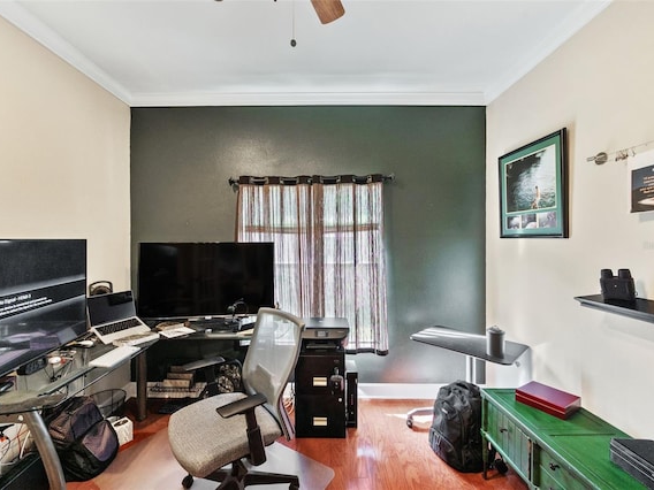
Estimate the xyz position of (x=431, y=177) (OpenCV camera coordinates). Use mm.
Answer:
(953, -621, 2824)

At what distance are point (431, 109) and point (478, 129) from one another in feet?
1.53

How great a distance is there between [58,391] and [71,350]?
56 cm

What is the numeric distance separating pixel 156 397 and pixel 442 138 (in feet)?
11.4

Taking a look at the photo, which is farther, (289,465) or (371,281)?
(371,281)

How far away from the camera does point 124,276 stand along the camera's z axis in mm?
2685

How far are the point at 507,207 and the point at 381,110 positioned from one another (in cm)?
136

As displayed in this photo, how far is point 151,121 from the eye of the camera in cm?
275

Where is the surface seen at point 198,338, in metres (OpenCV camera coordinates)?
(-0.97, 0.71, 2.23)

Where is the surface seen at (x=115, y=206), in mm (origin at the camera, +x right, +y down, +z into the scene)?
(-1856, -338, 2571)

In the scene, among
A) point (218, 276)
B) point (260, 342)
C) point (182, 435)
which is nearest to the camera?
point (182, 435)

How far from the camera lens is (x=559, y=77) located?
1.97 metres

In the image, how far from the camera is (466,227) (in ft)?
9.29

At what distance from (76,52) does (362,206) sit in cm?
242

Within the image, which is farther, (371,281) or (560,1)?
(371,281)

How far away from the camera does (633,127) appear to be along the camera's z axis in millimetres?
1511

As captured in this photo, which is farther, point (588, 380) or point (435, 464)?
point (435, 464)

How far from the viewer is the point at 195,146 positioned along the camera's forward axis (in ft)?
9.08

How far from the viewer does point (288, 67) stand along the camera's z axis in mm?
2320

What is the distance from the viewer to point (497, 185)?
263 centimetres

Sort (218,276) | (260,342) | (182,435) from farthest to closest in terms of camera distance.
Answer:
(218,276)
(260,342)
(182,435)

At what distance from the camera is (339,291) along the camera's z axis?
2751 mm

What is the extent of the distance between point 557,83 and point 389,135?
3.99ft
